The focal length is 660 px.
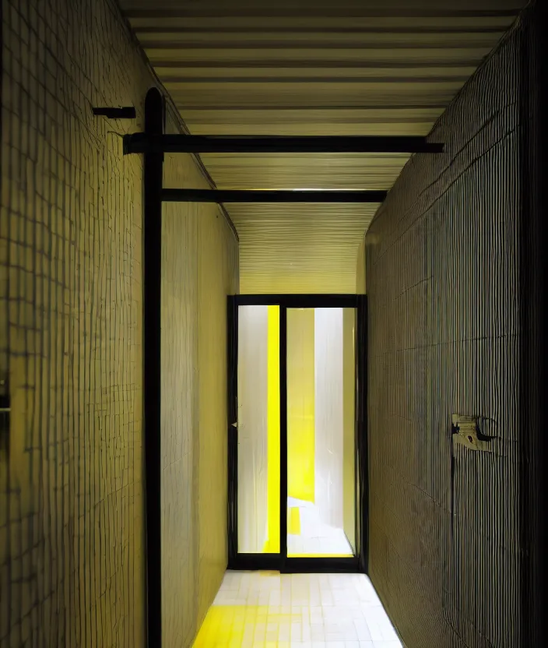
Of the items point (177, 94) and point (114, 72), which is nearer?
point (114, 72)

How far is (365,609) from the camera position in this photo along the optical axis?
4.36 meters

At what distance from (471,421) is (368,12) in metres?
1.43

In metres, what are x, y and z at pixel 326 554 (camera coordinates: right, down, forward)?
(0.42, 1.86, 5.35)

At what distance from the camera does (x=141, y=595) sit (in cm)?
246

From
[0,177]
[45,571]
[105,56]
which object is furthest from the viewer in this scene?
[105,56]

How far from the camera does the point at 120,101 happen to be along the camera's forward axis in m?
2.14

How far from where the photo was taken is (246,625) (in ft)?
13.2

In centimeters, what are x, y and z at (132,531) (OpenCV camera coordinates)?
(-49, 72, 231)

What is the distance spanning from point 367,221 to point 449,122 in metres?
2.45

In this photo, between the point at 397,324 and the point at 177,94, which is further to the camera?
the point at 397,324

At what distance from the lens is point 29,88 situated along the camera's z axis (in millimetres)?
1368

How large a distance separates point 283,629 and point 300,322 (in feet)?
7.84

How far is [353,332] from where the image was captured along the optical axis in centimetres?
551

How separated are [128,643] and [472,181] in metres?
2.02

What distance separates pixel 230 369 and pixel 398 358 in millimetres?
1975

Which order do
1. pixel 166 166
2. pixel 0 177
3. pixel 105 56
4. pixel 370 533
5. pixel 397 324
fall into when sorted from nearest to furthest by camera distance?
1. pixel 0 177
2. pixel 105 56
3. pixel 166 166
4. pixel 397 324
5. pixel 370 533

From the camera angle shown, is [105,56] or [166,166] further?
[166,166]

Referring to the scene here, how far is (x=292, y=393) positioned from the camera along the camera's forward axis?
5.48 meters

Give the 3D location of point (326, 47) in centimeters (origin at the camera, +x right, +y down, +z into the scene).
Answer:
(19, -100, 239)

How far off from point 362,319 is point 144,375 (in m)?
3.16

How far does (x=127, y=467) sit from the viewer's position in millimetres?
2234

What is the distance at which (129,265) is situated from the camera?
2.28 m
